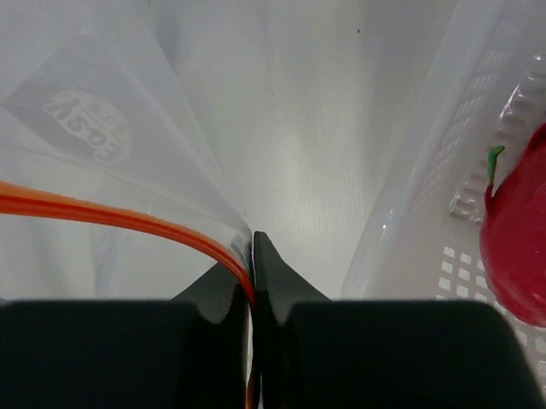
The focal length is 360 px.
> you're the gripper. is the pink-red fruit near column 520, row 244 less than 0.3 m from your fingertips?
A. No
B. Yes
B
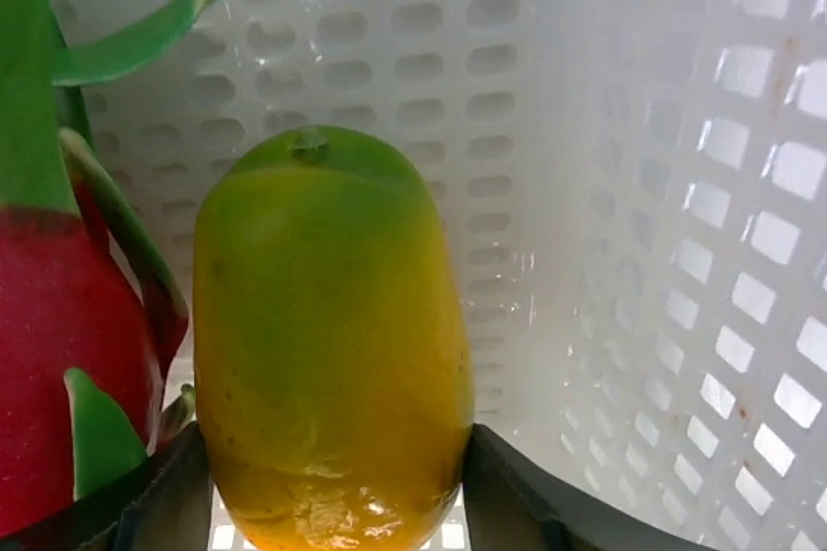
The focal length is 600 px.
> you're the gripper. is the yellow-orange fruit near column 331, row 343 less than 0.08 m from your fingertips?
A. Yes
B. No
A
